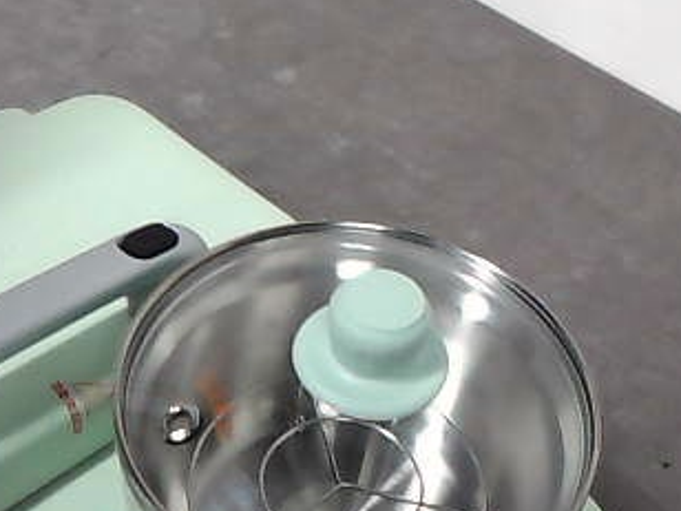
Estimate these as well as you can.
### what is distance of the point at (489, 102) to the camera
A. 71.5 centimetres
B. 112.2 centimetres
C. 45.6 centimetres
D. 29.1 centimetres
A.

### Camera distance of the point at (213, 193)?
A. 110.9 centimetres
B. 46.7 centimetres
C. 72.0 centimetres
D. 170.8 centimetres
B.

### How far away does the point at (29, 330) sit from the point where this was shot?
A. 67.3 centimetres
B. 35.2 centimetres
B.

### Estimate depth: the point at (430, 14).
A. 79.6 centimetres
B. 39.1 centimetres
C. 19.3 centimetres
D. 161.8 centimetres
A.

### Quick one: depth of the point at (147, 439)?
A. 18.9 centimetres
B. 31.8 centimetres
B.

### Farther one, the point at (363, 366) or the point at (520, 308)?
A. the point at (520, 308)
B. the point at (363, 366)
A.

